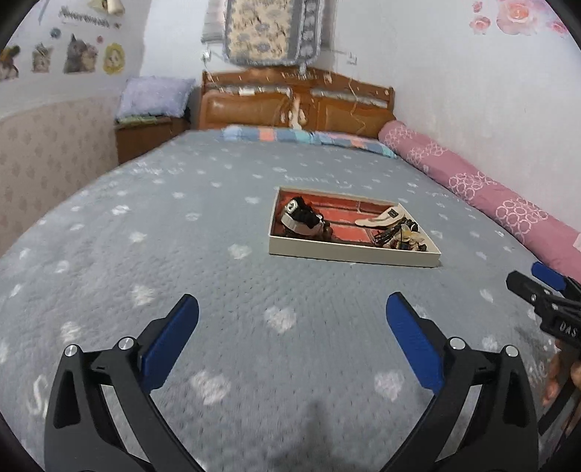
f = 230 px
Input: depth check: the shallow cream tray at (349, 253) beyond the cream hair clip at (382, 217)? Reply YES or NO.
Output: NO
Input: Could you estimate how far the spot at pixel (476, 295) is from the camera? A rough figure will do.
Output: 12 inches
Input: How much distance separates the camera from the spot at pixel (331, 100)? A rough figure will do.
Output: 68 inches
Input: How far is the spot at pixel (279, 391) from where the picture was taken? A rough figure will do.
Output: 7 inches
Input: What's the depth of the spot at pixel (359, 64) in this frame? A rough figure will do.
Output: 64 inches
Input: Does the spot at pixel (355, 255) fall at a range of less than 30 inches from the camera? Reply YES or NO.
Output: YES
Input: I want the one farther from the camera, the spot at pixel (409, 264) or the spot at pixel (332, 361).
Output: The spot at pixel (409, 264)
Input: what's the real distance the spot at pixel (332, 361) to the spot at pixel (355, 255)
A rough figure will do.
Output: 8 inches
